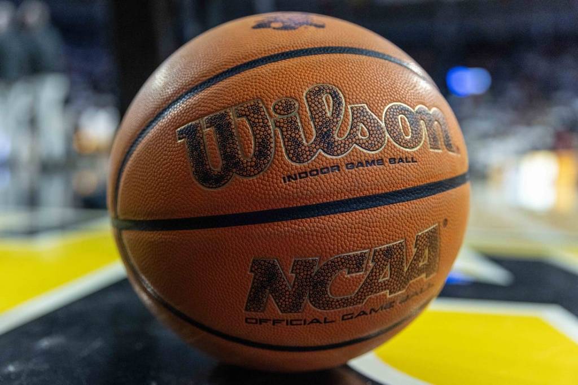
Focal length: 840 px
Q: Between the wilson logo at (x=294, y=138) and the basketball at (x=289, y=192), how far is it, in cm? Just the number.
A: 3.5
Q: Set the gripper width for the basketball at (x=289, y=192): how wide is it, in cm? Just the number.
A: 24.2
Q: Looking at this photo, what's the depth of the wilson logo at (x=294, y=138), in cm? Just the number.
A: 54.4
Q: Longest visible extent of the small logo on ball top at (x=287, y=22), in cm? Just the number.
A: 5.2
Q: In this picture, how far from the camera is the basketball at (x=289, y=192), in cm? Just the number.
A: 54.4
